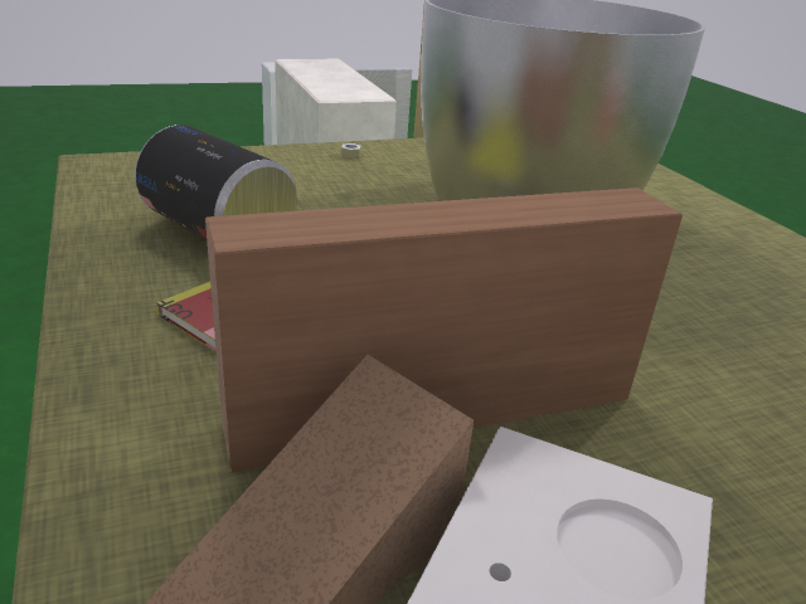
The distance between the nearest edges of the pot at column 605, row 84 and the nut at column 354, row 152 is 10 cm.
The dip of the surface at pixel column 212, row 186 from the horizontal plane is 54°.
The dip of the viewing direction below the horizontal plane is 30°.
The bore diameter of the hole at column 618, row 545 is 4 cm.
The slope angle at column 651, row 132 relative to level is 85°.
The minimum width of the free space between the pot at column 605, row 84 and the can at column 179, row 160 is 12 cm.
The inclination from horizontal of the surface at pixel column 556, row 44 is 90°.
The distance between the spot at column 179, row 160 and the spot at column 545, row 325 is 30 cm.
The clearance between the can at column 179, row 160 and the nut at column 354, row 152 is 17 cm.
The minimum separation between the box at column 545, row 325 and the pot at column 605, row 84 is 14 cm.
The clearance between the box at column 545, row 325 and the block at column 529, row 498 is 4 cm.
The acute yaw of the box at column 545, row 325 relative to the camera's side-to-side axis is 19°.
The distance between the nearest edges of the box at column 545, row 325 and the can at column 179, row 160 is 16 cm.
